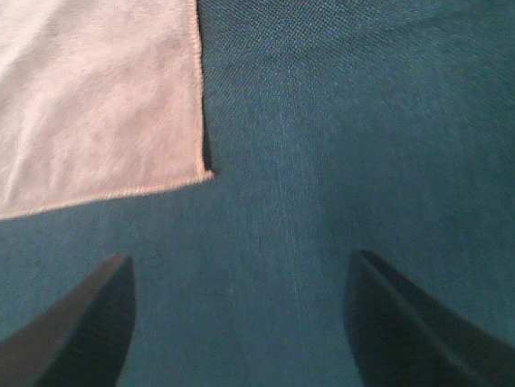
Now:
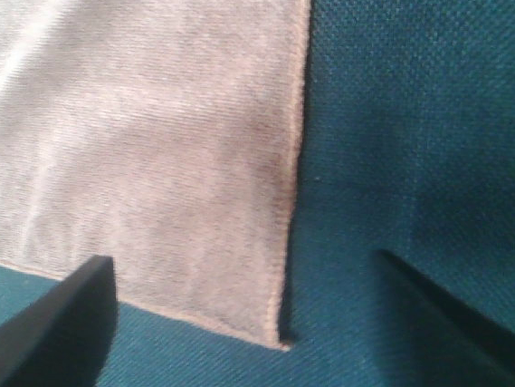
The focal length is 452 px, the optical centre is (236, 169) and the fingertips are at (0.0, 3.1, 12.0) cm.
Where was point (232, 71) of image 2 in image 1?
[156, 21]
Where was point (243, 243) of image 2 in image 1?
[176, 119]
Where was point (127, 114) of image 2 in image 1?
[92, 65]
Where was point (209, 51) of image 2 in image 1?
[142, 16]
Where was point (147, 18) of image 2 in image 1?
[103, 9]
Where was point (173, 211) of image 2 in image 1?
[127, 117]
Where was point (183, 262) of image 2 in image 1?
[136, 150]
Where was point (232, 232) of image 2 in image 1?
[168, 116]
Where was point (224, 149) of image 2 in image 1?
[157, 65]
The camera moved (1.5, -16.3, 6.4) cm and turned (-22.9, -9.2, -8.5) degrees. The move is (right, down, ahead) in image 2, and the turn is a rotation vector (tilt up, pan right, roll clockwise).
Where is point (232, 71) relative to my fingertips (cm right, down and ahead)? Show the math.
In image 1: (156, 21)
Lens distortion: small
With the camera's turn undone = (156, 21) rotated by (22.9, 9.2, 8.5) degrees = (263, -228)
Shift in y = -228 - 71 = -299 px
Pixels from centre = -228 - 169 = -397 px
Depth = (focal length * move down - pixels from centre * move ahead) / shift = (452 * (-16.3) - (-397) * 6.4) / (-299) = (-7367.6 - (-2540.8)) / (-299) = -4826.8 / (-299) = 16.1 cm
Right of the camera = (x - centre x) * depth / focal length = (232 - 236) * 16.1 / 452 = -0.1 cm
Down from the camera = (y - centre y) * depth / focal length = (71 - 169) * 16.1 / 452 = -3.5 cm
From the fingertips = (right, down, depth) - fingertips = (-0.1, -3.5, 16.1) - (0.0, 3.1, 12.0) = (-0.1, -6.6, 4.1) cm
Is that point where the fingertips would close? no
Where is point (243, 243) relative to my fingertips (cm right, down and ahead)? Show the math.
In image 1: (176, 119)
Lens distortion: small
With the camera's turn undone = (176, 119) rotated by (22.9, 9.2, 8.5) degrees = (270, -86)
Shift in y = -86 - 243 = -329 px
Pixels from centre = -86 - 169 = -255 px
Depth = (focal length * move down - pixels from centre * move ahead) / shift = (452 * (-16.3) - (-255) * 6.4) / (-329) = (-7367.6 - (-1632)) / (-329) = -5735.6 / (-329) = 17.4 cm
Right of the camera = (x - centre x) * depth / focal length = (243 - 236) * 17.4 / 452 = 0.3 cm
Down from the camera = (y - centre y) * depth / focal length = (243 - 169) * 17.4 / 452 = 2.8 cm
From the fingertips = (right, down, depth) - fingertips = (0.3, 2.8, 17.4) - (0.0, 3.1, 12.0) = (0.3, -0.3, 5.4) cm
Is that point where the fingertips would close? no
